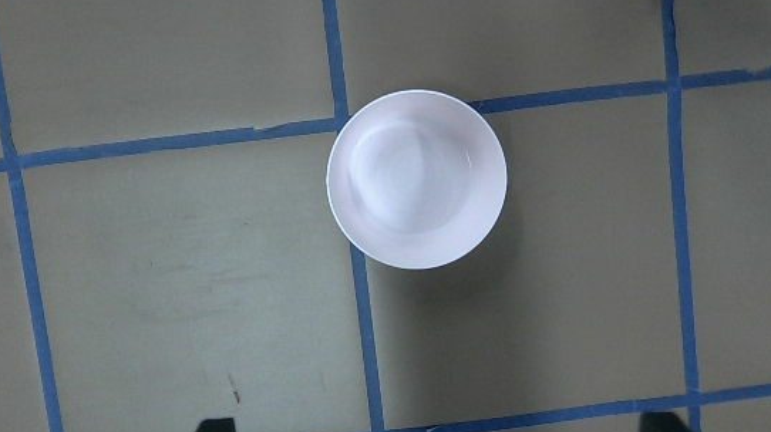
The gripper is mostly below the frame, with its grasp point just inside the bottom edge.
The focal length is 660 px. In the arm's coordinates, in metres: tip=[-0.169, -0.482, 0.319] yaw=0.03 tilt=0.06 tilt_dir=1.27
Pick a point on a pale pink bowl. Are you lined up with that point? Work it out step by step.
Pale pink bowl: pixel (414, 181)
Spot straight below the gripper: (395, 253)
Error right in the image ≈ 0.016 m
Error up in the image ≈ 0.049 m
Image right, in the arm's axes = (cos(yaw), sin(yaw)) = (cos(0.03), sin(0.03)) = (1.000, 0.030)
Image up, in the arm's axes = (-sin(yaw), cos(yaw)) = (-0.030, 1.000)
Move = error right × image right + error up × image up = 0.016 × (1.000, 0.030) + 0.049 × (-0.030, 1.000) = (0.015, 0.049) m
Target = tip + move = (-0.169, -0.482) + (0.015, 0.049) = (-0.154, -0.433) m
Length of the move = √(0.015² + 0.049²) = 0.051 m
Lined up (within 0.02 m)? 0.051 ≥ 0.02, so no
